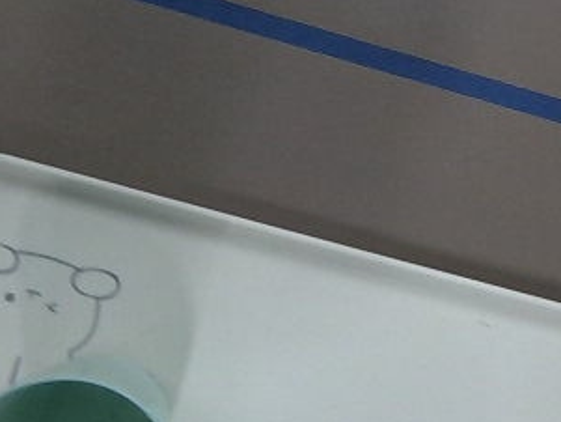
1. How far from the spot at x=465, y=301 is the spot at x=552, y=127?
[a] 4.1 cm
[b] 8.4 cm
[c] 1.0 cm
[d] 2.1 cm
b
2. What is the direct line distance between the spot at x=245, y=370 and the spot at x=36, y=305?
[a] 8.8 cm
[b] 19.1 cm
a
3. Distance between the spot at x=308, y=320 and the spot at x=386, y=77 please
[a] 3.1 cm
[b] 5.8 cm
[c] 10.7 cm
c
4. Checking: how far is the spot at x=245, y=370 from my camera right now?
[a] 35.6 cm
[b] 19.3 cm
a
5. depth from camera for the spot at x=552, y=127
[a] 174.0 cm
[b] 16.8 cm
[c] 79.9 cm
[d] 36.7 cm
d
